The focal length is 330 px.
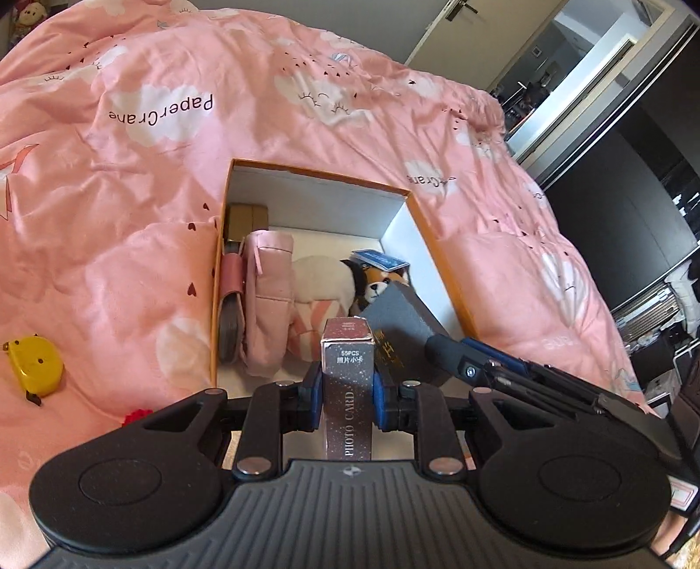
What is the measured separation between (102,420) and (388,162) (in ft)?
1.960

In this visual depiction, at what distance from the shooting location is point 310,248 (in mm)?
389

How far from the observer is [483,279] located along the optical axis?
0.380 metres

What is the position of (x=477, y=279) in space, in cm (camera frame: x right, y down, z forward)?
(15.4, -1.7, 38.0)

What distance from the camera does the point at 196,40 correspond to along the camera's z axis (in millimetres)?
402

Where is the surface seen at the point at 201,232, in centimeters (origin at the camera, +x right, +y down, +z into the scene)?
(-17.4, -7.0, 34.6)

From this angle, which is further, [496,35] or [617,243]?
[496,35]

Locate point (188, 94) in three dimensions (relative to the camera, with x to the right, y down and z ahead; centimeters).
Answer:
(-24.2, -29.5, 37.6)

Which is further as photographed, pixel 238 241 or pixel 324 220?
pixel 324 220

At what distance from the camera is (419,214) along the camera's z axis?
0.368 m

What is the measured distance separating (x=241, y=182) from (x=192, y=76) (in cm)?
25.8

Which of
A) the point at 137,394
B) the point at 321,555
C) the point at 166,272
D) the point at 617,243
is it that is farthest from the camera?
the point at 617,243

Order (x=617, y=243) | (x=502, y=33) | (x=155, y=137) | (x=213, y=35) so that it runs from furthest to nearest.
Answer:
1. (x=502, y=33)
2. (x=617, y=243)
3. (x=213, y=35)
4. (x=155, y=137)

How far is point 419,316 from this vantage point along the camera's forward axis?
0.207m

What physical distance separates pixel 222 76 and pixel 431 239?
40.7 cm

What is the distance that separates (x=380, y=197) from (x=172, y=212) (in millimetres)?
256

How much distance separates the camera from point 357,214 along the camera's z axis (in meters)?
0.400

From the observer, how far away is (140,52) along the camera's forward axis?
34.2cm

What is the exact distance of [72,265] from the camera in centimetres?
23.7

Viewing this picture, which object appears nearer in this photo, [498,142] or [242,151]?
[242,151]

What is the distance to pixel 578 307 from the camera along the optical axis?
53.1 centimetres

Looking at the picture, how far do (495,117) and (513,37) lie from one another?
1.399 meters

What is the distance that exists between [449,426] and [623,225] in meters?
2.013
